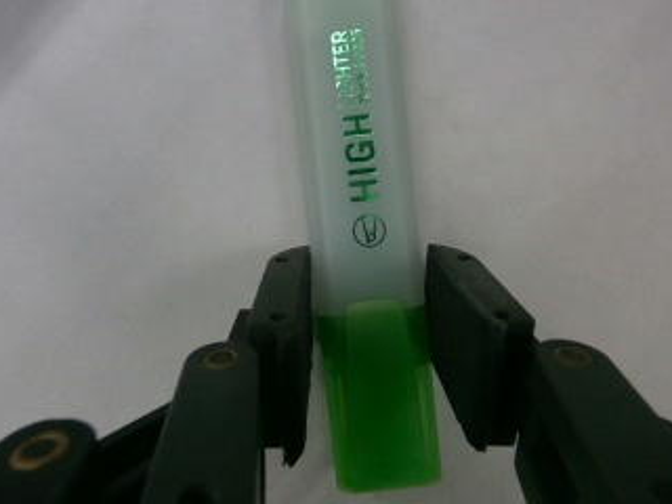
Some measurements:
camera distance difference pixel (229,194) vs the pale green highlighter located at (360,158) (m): 0.027
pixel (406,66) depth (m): 0.114
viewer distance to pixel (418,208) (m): 0.114
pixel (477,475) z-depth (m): 0.114
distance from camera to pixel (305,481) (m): 0.113
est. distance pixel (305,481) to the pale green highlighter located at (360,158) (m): 0.081
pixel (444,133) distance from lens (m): 0.114
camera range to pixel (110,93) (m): 0.114
